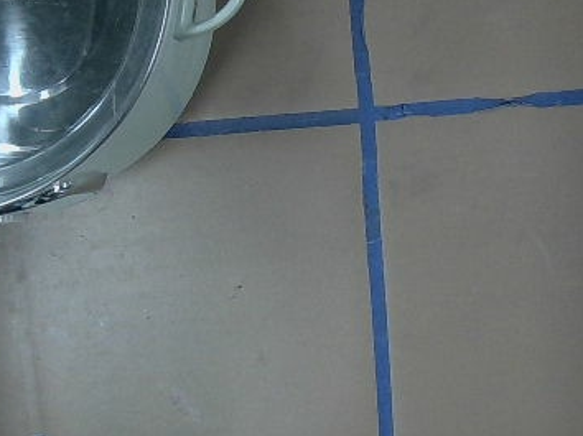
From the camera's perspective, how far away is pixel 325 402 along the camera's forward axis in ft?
1.732

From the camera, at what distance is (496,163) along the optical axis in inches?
19.46

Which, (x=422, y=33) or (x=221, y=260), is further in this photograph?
(x=221, y=260)

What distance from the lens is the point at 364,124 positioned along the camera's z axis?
0.496 m

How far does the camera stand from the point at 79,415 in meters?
0.542

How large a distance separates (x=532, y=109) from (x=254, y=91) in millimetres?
181

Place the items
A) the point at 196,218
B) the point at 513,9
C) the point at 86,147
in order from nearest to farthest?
the point at 86,147 < the point at 513,9 < the point at 196,218

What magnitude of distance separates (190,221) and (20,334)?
0.145m

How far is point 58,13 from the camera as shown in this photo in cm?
46.0

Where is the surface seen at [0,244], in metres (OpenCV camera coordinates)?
(-0.199, 0.018, 0.526)

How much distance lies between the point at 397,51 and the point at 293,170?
10.2 cm

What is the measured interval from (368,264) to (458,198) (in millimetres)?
74

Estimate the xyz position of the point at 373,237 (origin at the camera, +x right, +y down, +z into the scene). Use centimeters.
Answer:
(5.4, 1.3, 50.8)

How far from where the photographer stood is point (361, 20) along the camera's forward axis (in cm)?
48.5

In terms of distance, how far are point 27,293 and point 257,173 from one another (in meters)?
0.181

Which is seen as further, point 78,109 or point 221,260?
point 221,260

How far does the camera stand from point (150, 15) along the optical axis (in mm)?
367

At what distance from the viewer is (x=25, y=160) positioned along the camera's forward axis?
389 millimetres

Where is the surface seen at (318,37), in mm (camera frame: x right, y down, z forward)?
(18, -117, 489)

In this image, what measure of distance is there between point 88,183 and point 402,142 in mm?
202

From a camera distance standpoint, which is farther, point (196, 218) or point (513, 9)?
point (196, 218)

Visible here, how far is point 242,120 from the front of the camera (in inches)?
19.71

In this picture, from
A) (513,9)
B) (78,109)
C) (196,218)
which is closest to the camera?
(78,109)
